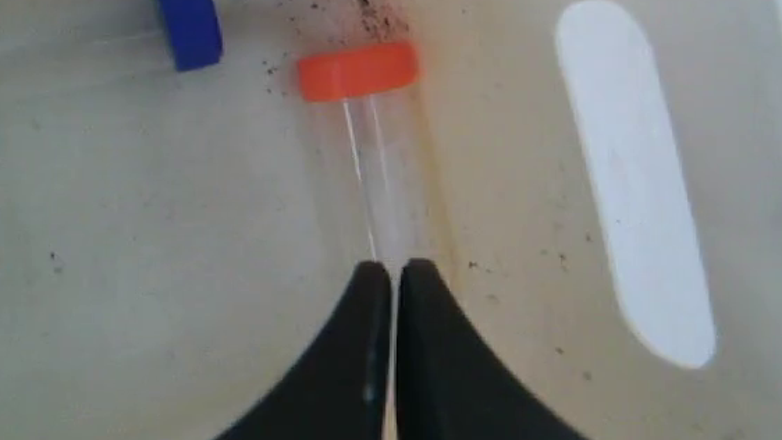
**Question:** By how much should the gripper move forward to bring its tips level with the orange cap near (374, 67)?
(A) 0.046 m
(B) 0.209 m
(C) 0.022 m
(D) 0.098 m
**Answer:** (D)

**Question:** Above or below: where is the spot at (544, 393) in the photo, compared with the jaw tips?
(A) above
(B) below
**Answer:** (B)

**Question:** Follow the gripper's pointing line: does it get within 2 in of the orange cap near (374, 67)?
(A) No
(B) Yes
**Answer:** (B)

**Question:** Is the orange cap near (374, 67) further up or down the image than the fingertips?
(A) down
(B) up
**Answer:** (B)

